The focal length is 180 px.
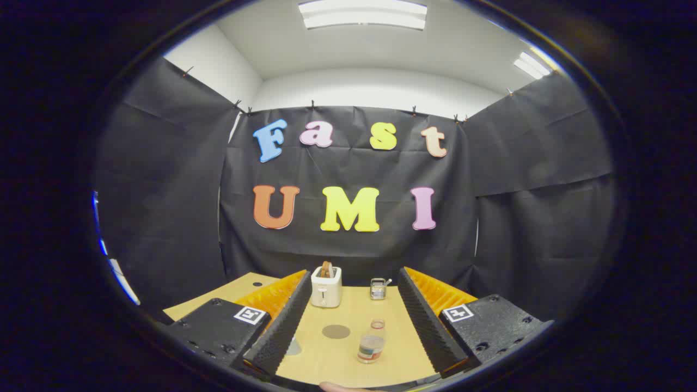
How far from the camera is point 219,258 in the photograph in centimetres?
90.0

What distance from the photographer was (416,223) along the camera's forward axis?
1.033 meters

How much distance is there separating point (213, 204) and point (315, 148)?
0.836 m

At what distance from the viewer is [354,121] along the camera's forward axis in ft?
3.880

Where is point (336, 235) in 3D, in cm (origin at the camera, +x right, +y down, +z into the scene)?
(-9.9, 22.0, 101.8)

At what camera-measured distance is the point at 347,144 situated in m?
1.148

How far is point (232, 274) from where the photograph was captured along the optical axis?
937 mm

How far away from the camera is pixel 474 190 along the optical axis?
1077 millimetres

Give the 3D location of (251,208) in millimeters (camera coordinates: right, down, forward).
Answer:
(-683, 48, 1052)

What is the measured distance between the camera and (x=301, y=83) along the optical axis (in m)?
1.377

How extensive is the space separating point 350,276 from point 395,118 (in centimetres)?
130.5

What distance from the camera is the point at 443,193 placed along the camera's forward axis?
107.1 cm

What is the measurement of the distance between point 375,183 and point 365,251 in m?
0.481

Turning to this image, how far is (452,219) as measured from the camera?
1.048 meters

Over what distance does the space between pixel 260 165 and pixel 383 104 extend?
1.120m

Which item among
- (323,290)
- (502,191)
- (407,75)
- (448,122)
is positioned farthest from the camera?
(407,75)

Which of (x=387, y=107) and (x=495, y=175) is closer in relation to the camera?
(x=495, y=175)

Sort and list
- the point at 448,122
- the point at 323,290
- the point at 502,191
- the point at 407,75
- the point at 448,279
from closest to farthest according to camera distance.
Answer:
1. the point at 323,290
2. the point at 502,191
3. the point at 448,279
4. the point at 448,122
5. the point at 407,75

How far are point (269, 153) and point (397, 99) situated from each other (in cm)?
119.5

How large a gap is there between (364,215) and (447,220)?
1.815 ft

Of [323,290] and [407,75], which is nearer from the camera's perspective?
[323,290]

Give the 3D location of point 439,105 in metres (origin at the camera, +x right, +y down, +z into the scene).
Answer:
(0.803, -1.037, 1.294)

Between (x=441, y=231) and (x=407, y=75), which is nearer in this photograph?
(x=441, y=231)
